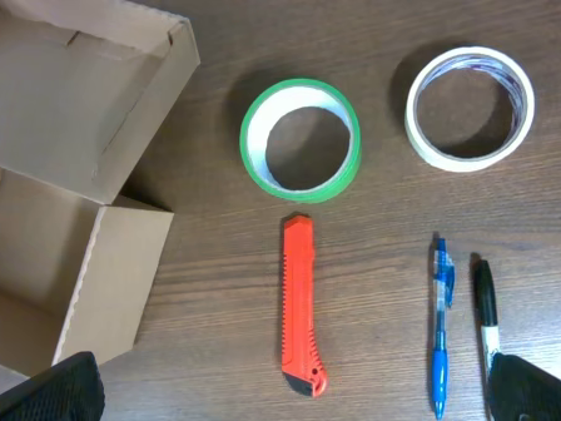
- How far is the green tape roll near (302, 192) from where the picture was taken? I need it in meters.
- 0.297 m.
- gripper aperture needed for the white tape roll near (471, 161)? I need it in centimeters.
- 9.2 cm.
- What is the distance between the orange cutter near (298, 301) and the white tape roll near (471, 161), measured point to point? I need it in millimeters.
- 174 mm.
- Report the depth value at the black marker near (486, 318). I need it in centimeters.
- 31.2 cm.
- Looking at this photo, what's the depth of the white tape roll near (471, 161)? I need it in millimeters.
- 301 mm.
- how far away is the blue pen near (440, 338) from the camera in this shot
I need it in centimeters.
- 32.4 cm.
